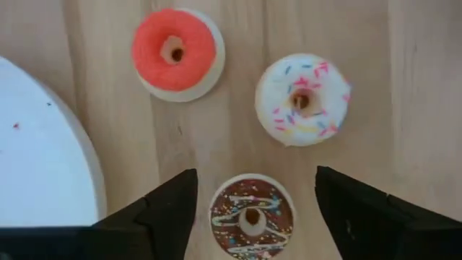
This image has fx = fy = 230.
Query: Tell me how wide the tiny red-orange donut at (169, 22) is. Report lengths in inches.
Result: 1.7 inches wide.
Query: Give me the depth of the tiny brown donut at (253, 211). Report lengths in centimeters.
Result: Depth: 12.5 centimeters.
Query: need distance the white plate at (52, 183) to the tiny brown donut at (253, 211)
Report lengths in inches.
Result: Looks like 4.8 inches.
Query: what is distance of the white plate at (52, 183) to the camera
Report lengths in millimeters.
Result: Approximately 141 millimeters.
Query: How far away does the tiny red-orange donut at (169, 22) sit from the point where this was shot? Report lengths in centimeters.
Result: Somewhere near 11.6 centimeters.
